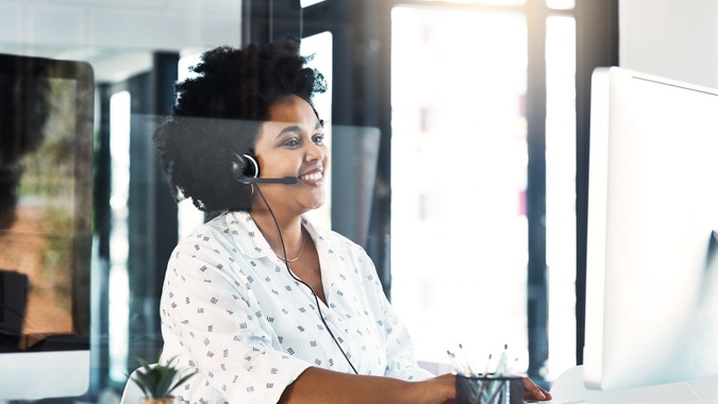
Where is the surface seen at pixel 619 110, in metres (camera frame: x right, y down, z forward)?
(0.31, -0.11, 1.06)

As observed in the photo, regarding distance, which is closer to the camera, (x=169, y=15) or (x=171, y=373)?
(x=171, y=373)

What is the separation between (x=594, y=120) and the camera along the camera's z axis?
3.47 ft

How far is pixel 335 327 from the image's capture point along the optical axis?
1.92m

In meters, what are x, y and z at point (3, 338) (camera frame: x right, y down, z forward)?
(-0.97, 0.37, 2.47)

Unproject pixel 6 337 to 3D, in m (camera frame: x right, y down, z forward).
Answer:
(-0.96, 0.37, 2.47)

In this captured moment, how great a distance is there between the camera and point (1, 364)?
238cm

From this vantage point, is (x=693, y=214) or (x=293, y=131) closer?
(x=693, y=214)

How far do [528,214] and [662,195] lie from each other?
2268mm

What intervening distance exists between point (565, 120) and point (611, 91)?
2465mm

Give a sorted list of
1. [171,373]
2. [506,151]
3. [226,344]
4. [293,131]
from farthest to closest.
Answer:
[506,151] → [293,131] → [226,344] → [171,373]

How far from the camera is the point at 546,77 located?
3.43 meters

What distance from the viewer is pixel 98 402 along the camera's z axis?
8.63 ft

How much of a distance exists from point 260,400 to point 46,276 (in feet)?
3.83

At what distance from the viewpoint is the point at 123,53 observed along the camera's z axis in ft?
8.72

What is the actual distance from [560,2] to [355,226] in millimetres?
1227

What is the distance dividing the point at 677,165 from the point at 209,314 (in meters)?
0.89

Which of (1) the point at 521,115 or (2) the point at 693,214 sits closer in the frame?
(2) the point at 693,214

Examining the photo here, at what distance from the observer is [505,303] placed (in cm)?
329

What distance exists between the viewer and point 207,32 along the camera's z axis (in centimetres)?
280

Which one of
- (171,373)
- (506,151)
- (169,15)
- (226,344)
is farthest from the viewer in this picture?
(506,151)

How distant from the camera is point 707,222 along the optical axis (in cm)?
121

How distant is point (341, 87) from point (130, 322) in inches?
40.4
